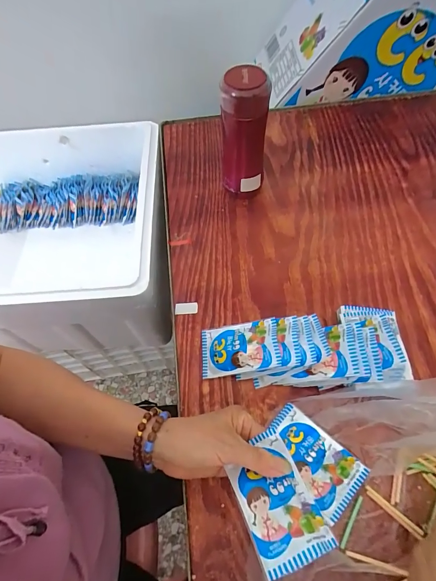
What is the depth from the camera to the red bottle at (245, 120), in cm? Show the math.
Edges: (245, 64), (245, 193)
Real size parallel to the image plane ≈ 19.8 cm
Size in pixels = 193 − 64 = 129 px
Focal length ≈ 320 px
Depth = focal length × real size / size in pixels = 320 × 19.8 / 129 = 49.1 cm
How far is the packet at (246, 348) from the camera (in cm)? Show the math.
Edges: (201, 355), (278, 344)
Real size parallel to the image plane ≈ 9.9 cm
Size in pixels = √((278 − 201)² + (355 − 344)²) = 78 px
Depth = focal length × real size / size in pixels = 320 × 9.9 / 78 = 40.6 cm
